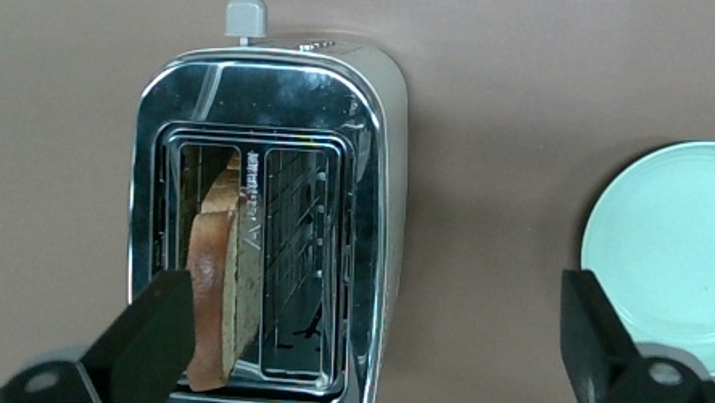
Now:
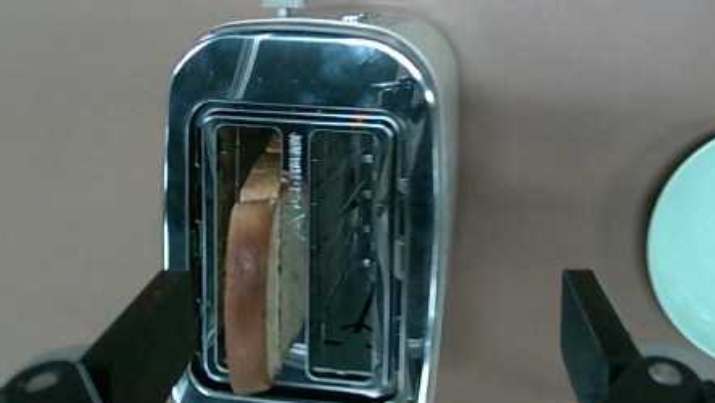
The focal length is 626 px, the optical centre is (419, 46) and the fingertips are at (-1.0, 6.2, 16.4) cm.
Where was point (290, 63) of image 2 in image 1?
[249, 88]
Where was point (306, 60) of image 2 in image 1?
[264, 85]
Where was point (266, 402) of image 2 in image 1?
[221, 401]
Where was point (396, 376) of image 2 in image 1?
[342, 375]
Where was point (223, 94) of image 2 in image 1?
[187, 115]
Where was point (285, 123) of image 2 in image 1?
[244, 142]
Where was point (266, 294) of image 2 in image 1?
[223, 298]
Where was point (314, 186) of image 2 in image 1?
[270, 200]
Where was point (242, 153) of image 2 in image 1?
[204, 170]
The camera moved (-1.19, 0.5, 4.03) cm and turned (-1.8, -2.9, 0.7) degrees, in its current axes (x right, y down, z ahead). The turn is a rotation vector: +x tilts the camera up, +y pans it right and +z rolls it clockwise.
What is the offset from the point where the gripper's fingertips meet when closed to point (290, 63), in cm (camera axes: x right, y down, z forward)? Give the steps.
In image 1: (249, 88)
Lens distortion: small
With the camera's turn undone = (249, 88) rotated by (1.8, 2.9, -0.7) degrees = (283, 70)
Parallax in x = 283 - 290 = -7 px, too small to triangulate
Estimated depth ~ 32.3 cm
Right of the camera = (x - centre x) * depth / focal length = (290 - 419) * 32.3 / 626 = -6.7 cm
Down from the camera = (y - centre y) * depth / focal length = (63 - 46) * 32.3 / 626 = 0.9 cm
From the fingertips = (right, down, depth) - fingertips = (-6.7, 0.9, 32.3) - (-1.0, 6.2, 16.4) = (-5.7, -5.3, 15.9) cm
Between the fingers? no
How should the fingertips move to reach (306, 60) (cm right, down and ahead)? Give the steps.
In image 1: (264, 85)
Lens distortion: small
With the camera's turn undone = (264, 85) rotated by (1.8, 2.9, -0.7) degrees = (298, 67)
Parallax in x = 298 - 306 = -8 px, too small to triangulate
Estimated depth ~ 32.2 cm
Right of the camera = (x - centre x) * depth / focal length = (306 - 419) * 32.2 / 626 = -5.8 cm
Down from the camera = (y - centre y) * depth / focal length = (60 - 46) * 32.2 / 626 = 0.7 cm
From the fingertips = (right, down, depth) - fingertips = (-5.8, 0.7, 32.2) - (-1.0, 6.2, 16.4) = (-4.8, -5.5, 15.8) cm
Between the fingers? no
